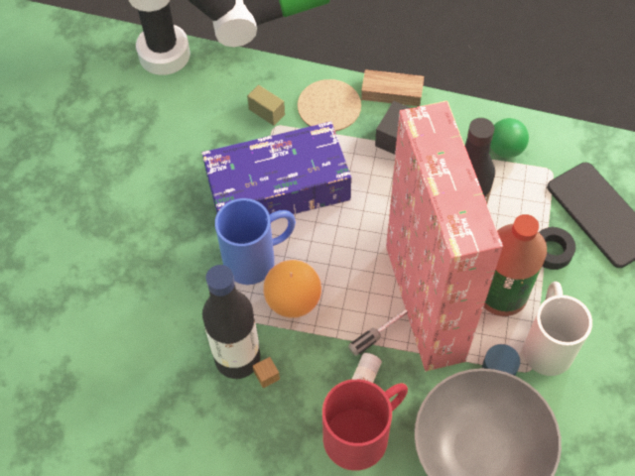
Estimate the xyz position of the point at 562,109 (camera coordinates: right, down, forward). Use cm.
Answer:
(64.5, -33.9, 255.7)

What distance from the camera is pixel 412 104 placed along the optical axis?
145.1cm

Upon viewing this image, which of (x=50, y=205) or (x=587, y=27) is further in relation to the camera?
(x=587, y=27)

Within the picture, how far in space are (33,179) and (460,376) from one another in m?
0.67

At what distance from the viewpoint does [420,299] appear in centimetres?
117.7

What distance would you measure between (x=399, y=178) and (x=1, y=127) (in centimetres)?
64.9

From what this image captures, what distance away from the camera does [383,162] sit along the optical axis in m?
1.40

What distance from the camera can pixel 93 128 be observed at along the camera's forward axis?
4.728ft

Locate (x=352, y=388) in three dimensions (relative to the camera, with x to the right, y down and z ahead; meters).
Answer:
(0.042, 0.179, 1.154)

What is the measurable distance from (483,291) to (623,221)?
37.4 cm

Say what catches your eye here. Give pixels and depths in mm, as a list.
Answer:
- bowl (486, 427): 1205 mm
- box (282, 171): 1325 mm

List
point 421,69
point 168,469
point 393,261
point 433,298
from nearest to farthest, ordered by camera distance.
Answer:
point 433,298 < point 168,469 < point 393,261 < point 421,69

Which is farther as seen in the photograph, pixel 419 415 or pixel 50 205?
pixel 50 205

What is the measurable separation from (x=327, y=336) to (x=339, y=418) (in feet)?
0.38

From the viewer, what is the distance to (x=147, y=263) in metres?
1.33

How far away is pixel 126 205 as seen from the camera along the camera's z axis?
1375mm

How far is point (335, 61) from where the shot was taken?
8.677 ft

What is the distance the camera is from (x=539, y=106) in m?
2.56
